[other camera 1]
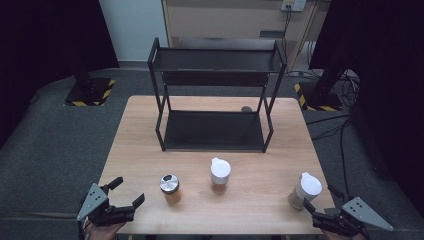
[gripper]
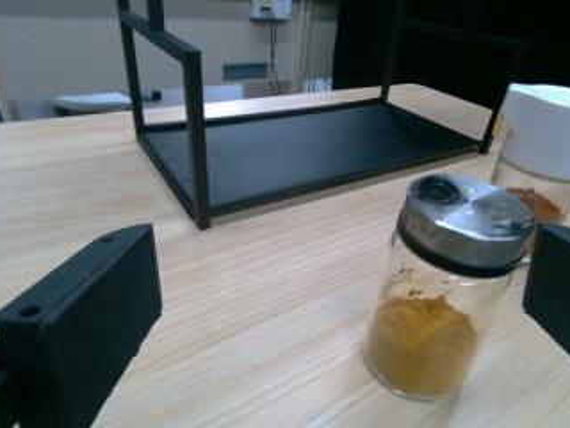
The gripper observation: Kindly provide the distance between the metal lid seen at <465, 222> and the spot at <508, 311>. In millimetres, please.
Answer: 164
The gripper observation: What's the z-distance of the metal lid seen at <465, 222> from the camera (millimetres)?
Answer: 173
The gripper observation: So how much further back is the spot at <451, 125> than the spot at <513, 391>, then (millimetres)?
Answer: 443
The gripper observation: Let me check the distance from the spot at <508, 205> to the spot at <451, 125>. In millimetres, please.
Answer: 543
